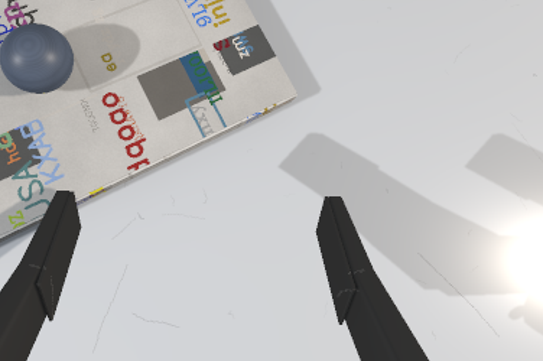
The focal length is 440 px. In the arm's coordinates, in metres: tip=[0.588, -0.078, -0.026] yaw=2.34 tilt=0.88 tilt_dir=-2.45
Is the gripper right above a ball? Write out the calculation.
Ball: at (36, 58)
Spot straight below the gripper: (184, 220)
Error right in the picture ≈ -0.062 m
Error up in the picture ≈ 0.058 m
Picture right, in the arm's axes = (cos(yaw), sin(yaw)) = (cos(2.34), sin(2.34)) = (-0.696, 0.718)
Picture up, in the arm's axes = (-sin(yaw), cos(yaw)) = (-0.718, -0.696)
Move = error right · picture right + error up · picture up = -0.062 · (-0.696, 0.718) + 0.058 · (-0.718, -0.696) = (0.002, -0.085) m
Target = tip + move = (0.588, -0.078) + (0.002, -0.085) = (0.590, -0.163) m
Distance to move = √(0.002² + (-0.085)²) = 0.085 m
Lined up (within 0.02 m)? 0.085 ≥ 0.02, so no
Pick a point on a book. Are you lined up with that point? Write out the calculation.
Book: at (3, 146)
Spot straight below the gripper: (184, 220)
Error right in the picture ≈ -0.078 m
Error up in the picture ≈ 0.028 m
Picture right, in the arm's axes = (cos(yaw), sin(yaw)) = (cos(2.34), sin(2.34)) = (-0.696, 0.718)
Picture up, in the arm's axes = (-sin(yaw), cos(yaw)) = (-0.718, -0.696)
Move = error right · picture right + error up · picture up = -0.078 · (-0.696, 0.718) + 0.028 · (-0.718, -0.696) = (0.034, -0.075) m
Target = tip + move = (0.588, -0.078) + (0.034, -0.075) = (0.622, -0.153) m
Distance to move = √(0.034² + (-0.075)²) = 0.082 m
Lined up (within 0.02 m)? 0.082 ≥ 0.02, so no
